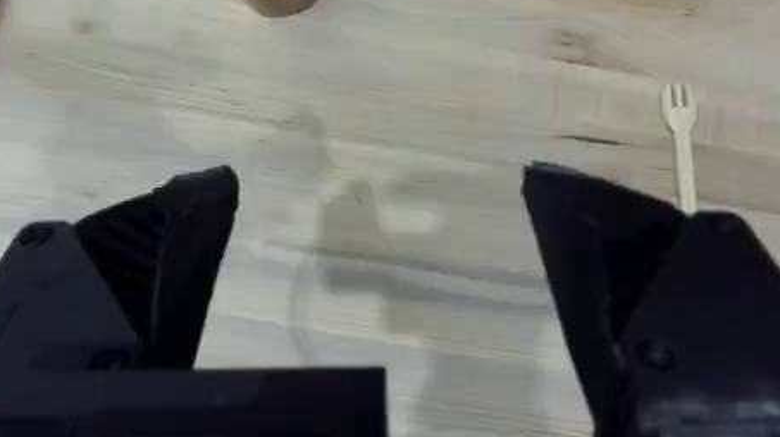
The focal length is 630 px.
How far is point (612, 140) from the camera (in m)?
0.49
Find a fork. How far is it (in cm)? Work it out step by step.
Position in the image: (675, 95)
Edge pixels: (679, 85), (679, 196)
Size in the image = 196 − 85 = 111 px
Real size ≈ 8.8 cm
Distance from the camera = focal length × real size ÷ size in the image = 630 × 8.8 ÷ 111 = 49.9 cm
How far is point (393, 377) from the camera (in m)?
0.47
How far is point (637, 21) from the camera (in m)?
0.50
